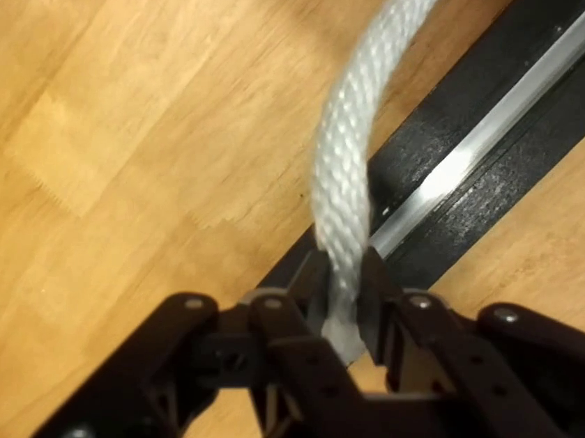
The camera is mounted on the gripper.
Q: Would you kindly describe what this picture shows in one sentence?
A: A black gripper holds a pale braided rope above a light brown wooden surface, with a black and silver strip running diagonally across it.
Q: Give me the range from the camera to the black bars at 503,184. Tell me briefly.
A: Close to 26.0 centimeters.
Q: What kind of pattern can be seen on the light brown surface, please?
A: Wood grain
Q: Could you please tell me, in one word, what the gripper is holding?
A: Rope
